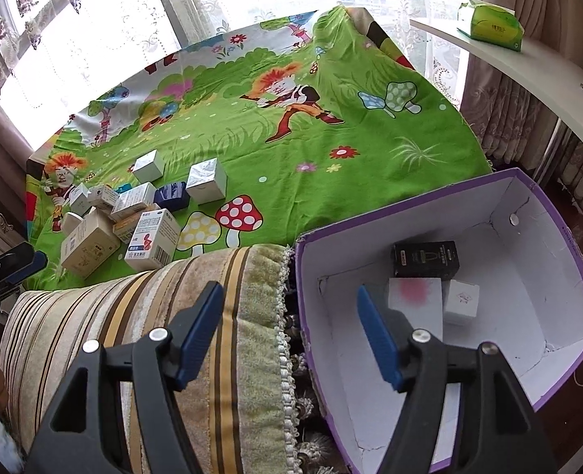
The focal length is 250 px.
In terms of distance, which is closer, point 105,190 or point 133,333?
point 133,333

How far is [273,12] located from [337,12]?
23.6 centimetres

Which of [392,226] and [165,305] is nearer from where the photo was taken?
[165,305]

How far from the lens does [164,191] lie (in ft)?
0.99

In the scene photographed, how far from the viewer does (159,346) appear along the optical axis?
69mm

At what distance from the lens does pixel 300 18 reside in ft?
1.58

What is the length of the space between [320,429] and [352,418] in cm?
10.3

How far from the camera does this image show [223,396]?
116mm

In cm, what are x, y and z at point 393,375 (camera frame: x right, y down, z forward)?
(3.2, 4.4, 6.6)

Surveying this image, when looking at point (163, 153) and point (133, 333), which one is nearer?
point (133, 333)

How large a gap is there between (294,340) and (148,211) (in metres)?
0.23

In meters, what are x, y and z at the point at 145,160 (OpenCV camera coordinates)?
(-0.244, -0.123, 0.353)

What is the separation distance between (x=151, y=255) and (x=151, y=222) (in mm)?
45

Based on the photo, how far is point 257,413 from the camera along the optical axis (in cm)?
11.5

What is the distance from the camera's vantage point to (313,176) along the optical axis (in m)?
0.29

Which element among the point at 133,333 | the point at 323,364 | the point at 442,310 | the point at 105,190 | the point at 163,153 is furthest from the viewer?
the point at 163,153

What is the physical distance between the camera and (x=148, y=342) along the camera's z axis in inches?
2.72

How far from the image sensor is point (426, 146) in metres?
0.27

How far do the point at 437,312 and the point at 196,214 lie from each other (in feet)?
1.01

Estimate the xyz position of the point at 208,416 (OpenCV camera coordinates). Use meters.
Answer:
(-0.044, 0.097, 0.104)

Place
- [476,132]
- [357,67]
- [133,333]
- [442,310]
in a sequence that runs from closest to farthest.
[133,333] → [442,310] → [357,67] → [476,132]

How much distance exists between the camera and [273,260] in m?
0.22

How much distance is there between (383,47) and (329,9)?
23.6cm
